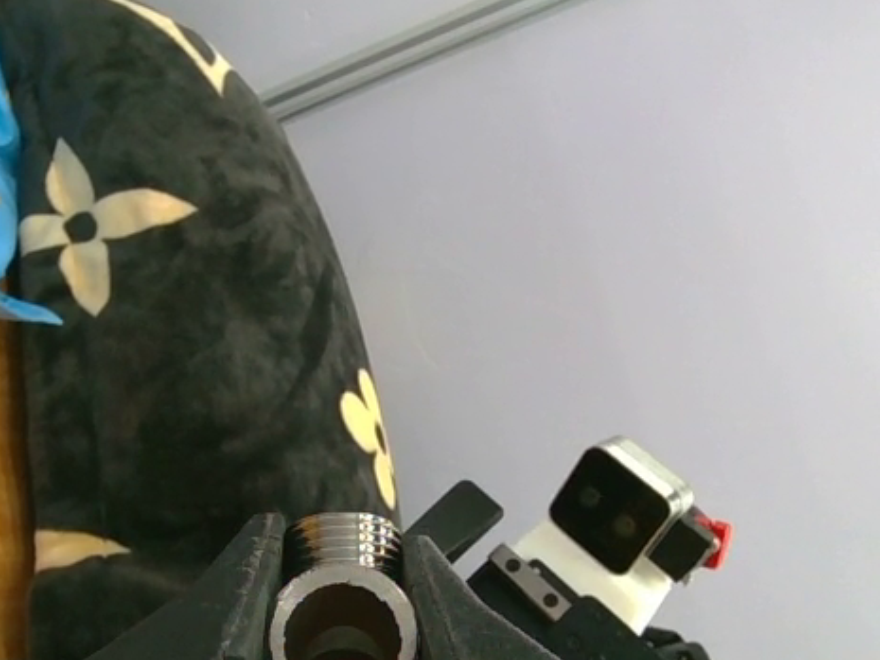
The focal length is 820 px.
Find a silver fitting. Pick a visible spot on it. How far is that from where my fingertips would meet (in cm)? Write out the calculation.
Where the fingertips would meet: pixel (345, 549), depth ≈ 14.9 cm
Silver fitting: pixel (343, 626), depth ≈ 11.5 cm
Forward = object depth − fingertip depth = 11.5 − 14.9 = -3.4 cm
Right of the fingertips ≈ 0.0 cm
Down from the fingertips ≈ 0.7 cm
Distance = √(forward² + right² + down²) = √((-3.4)² + 0.0² + 0.7²) = 3.5 cm
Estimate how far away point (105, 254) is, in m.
0.55
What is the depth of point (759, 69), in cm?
78.3
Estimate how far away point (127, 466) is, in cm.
49.5
